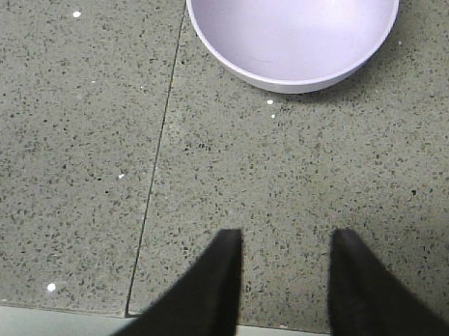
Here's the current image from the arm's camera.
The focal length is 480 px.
The arm's lateral step to align the jaws with the bowl is 0.2in to the right.
The bowl has a depth from the camera of 13.8in.
